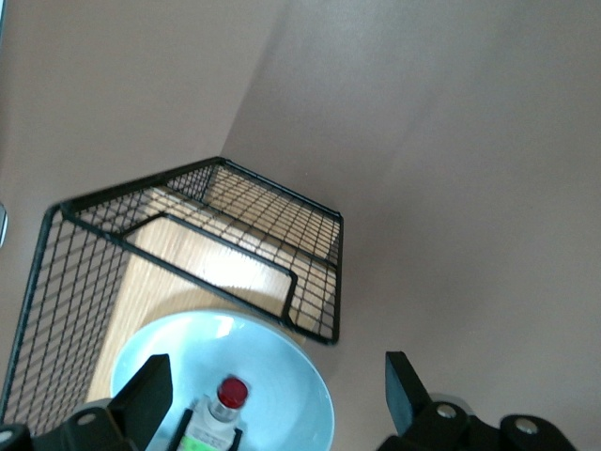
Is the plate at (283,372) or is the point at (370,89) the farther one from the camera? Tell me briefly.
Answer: The point at (370,89), it's more distant.
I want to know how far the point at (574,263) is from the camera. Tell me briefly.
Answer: About 40.3cm from the camera.
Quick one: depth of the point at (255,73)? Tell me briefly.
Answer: Roughly 38.2cm from the viewpoint.
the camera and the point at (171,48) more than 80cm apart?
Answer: No
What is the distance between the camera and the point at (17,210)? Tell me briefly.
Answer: Approximately 46.4cm.
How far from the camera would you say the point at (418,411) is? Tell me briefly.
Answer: The depth is 11.0cm.
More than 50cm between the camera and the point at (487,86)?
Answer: No
